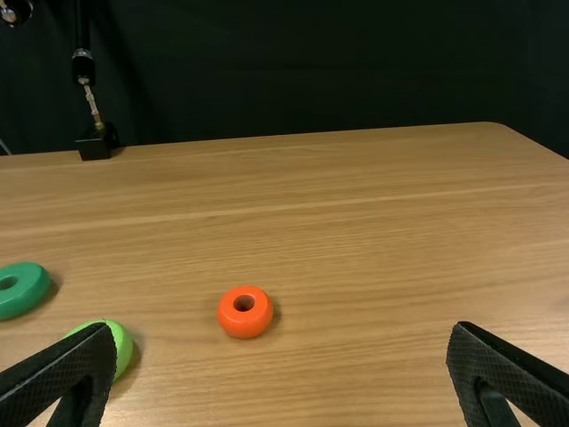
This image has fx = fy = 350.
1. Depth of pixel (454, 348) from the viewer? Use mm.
92
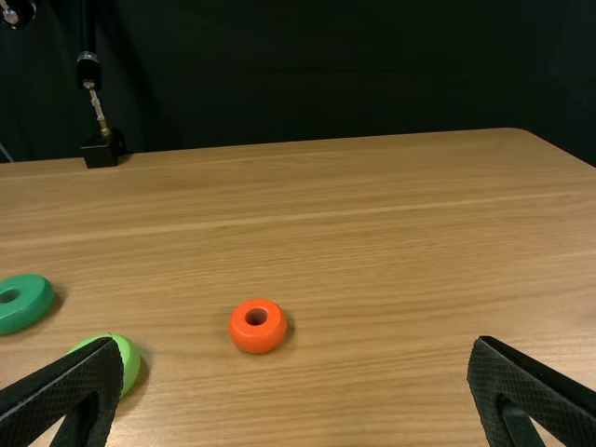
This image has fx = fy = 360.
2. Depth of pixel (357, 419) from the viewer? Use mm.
225
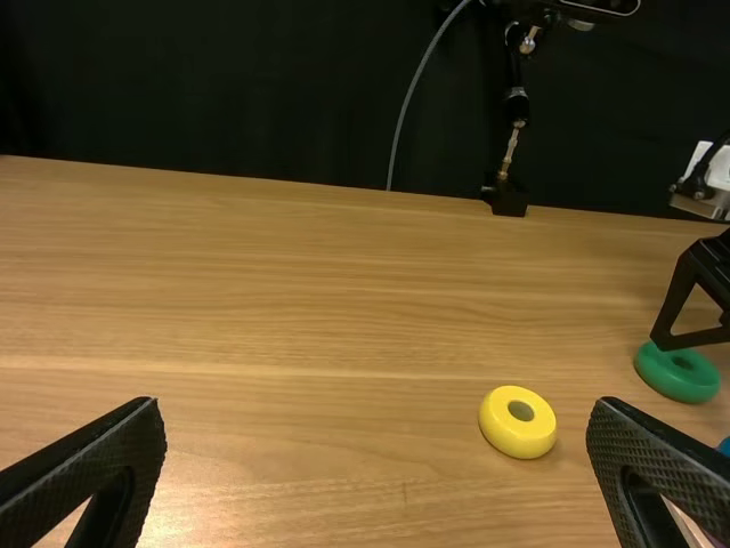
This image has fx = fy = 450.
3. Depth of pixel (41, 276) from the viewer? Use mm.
357
